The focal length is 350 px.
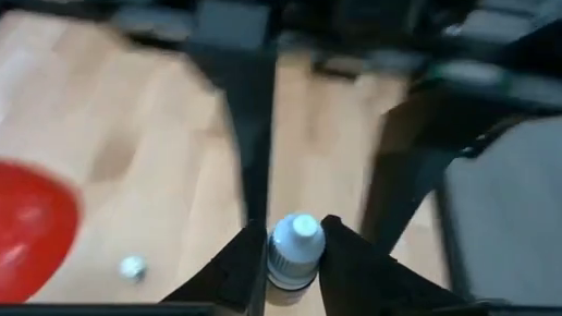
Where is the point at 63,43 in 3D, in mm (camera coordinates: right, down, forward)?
(-363, -192, 573)

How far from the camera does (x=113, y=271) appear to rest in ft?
1.244

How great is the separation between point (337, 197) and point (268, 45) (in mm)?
396

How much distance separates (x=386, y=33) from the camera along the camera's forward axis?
0.122 metres

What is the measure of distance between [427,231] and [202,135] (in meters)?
0.344

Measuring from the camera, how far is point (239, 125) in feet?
0.396

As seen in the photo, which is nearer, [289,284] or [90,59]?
[289,284]

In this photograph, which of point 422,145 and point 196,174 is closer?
point 422,145

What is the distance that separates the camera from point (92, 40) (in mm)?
587

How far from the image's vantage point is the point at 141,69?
0.569m

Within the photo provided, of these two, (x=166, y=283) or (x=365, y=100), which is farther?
(x=365, y=100)

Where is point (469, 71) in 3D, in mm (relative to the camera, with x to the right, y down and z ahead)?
(65, -30, 127)

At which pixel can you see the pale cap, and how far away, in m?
[295, 240], 0.092 m

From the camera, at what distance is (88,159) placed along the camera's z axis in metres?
0.456

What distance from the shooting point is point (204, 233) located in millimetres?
425

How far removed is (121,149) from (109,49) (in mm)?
213

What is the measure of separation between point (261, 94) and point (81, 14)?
64.0cm

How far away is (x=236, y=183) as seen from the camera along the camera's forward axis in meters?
0.476
